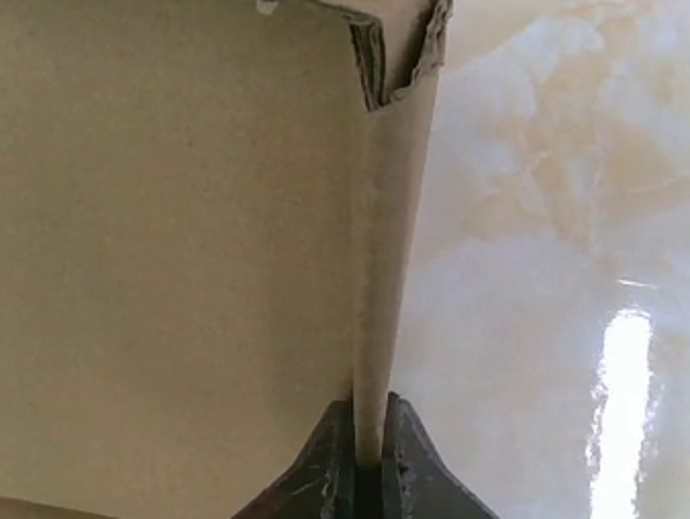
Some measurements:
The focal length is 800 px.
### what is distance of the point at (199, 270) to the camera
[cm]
16.3 centimeters.

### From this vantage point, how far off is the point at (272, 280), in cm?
16.2 centimeters.

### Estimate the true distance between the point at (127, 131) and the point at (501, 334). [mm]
90 millimeters.

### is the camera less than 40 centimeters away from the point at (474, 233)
Yes.

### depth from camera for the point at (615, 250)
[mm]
180 millimeters.

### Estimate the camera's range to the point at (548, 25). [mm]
185 millimeters.

